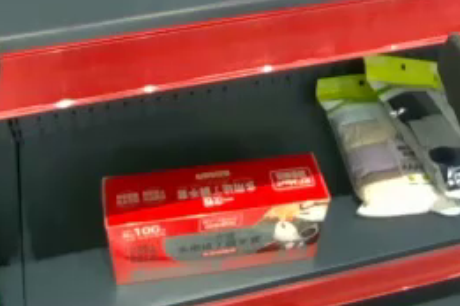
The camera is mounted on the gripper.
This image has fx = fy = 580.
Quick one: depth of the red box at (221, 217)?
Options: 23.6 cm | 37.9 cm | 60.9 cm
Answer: 60.9 cm
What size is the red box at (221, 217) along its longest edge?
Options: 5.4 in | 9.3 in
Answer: 9.3 in
